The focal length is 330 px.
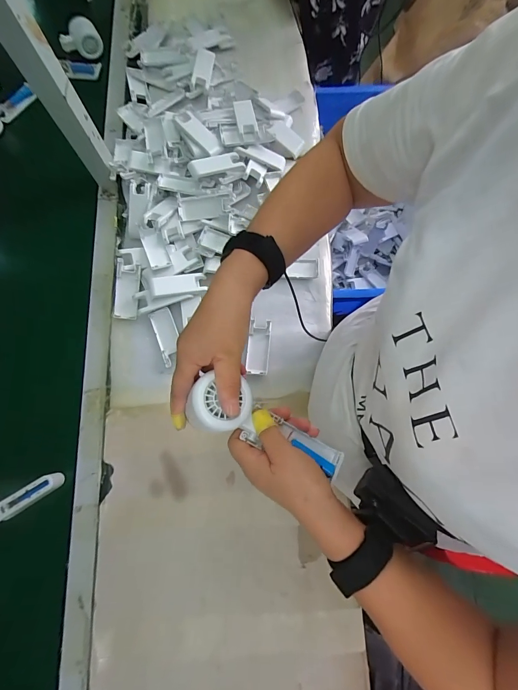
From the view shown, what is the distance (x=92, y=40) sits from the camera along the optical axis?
66.4cm

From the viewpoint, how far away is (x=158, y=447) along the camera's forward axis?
21.45 inches

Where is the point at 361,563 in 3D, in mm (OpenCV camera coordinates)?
(84, 180, 270)

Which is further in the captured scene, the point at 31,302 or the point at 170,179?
the point at 31,302

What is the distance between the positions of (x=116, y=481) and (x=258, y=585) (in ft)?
0.906

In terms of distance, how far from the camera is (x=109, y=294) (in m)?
0.601

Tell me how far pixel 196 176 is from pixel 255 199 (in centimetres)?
11.8

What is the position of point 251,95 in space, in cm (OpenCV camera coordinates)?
(-1.5, -50.3, 66.0)

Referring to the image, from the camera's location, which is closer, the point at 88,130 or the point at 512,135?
the point at 512,135

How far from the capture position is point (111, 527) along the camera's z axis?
51.9cm

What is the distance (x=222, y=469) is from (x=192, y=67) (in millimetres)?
788

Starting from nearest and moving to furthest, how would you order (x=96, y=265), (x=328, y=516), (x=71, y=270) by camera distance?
(x=328, y=516) → (x=96, y=265) → (x=71, y=270)

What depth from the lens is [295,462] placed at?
29.4cm

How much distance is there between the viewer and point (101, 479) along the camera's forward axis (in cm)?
53.1

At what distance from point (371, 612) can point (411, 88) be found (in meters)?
0.427

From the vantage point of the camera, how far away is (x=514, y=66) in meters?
0.195

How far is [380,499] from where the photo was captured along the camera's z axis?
293mm

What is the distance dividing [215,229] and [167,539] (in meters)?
0.537

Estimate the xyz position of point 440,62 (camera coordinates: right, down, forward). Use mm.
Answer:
(138, -215, 250)

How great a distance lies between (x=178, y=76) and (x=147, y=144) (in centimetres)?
19.9

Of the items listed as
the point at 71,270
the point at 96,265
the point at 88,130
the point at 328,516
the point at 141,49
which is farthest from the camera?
the point at 71,270

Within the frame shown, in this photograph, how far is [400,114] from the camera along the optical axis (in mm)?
269

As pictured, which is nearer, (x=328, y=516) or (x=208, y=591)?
(x=328, y=516)
